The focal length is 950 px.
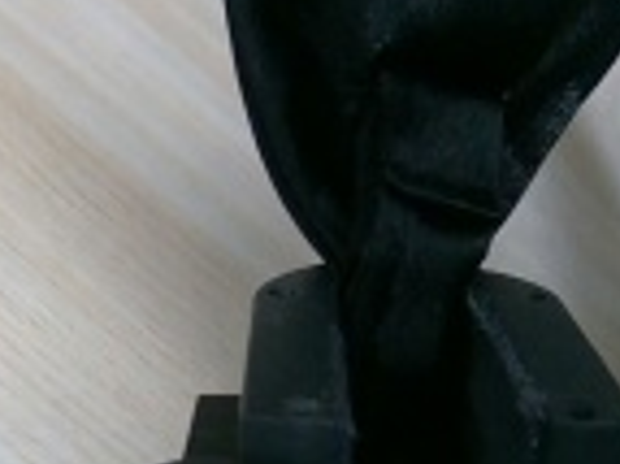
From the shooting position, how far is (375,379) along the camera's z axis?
0.094 meters

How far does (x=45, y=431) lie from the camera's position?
14.6 cm

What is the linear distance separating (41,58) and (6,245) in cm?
3.1

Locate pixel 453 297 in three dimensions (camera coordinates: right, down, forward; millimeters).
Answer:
(14, 7, 93)

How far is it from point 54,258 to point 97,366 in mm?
19

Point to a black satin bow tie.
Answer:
[431, 41]

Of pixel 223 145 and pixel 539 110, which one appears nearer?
pixel 539 110

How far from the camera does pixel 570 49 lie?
8.8 centimetres

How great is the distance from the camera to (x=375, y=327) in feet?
0.305

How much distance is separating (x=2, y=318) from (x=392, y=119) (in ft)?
0.282

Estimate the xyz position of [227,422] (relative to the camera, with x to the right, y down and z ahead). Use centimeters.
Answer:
(-0.8, 1.8, 8.7)

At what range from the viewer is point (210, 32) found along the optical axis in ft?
0.520

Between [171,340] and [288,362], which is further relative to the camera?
[171,340]

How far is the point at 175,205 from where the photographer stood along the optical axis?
153 millimetres

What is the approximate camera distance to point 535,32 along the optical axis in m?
0.088

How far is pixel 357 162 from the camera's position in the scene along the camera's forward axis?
93 millimetres

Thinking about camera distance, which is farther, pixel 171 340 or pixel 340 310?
pixel 171 340

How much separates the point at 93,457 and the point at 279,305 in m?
0.063
